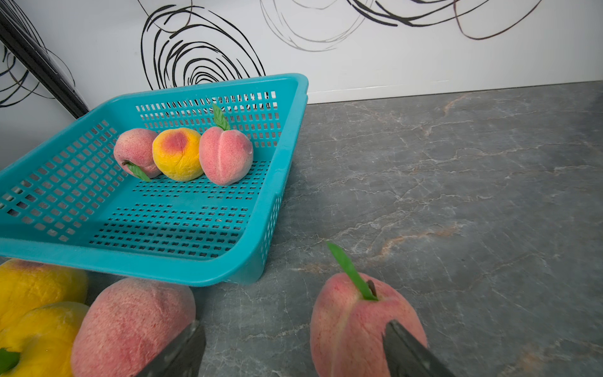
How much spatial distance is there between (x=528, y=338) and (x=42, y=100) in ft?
3.234

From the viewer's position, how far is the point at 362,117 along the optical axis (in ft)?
1.247

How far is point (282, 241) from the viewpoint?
0.245 m

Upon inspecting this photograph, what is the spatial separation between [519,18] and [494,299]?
41.1cm

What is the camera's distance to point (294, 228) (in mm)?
254

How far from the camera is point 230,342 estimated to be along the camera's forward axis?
187mm

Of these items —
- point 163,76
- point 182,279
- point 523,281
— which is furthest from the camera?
point 163,76

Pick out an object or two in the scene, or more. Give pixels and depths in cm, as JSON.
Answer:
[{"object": "leafed pink peach", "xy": [353, 327], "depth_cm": 12.5}]

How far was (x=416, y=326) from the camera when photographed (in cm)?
13.2

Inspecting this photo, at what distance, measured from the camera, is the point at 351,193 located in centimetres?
27.5

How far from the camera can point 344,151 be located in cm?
33.1

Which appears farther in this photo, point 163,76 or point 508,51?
point 163,76

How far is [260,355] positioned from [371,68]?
1.510ft

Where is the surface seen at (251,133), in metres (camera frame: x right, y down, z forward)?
(-0.079, -0.081, 0.335)

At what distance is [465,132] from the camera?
315mm

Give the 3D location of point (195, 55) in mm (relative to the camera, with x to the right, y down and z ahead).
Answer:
(-237, -278, 467)

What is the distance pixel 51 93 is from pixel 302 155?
0.737 meters

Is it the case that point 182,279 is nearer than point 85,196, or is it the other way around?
point 182,279
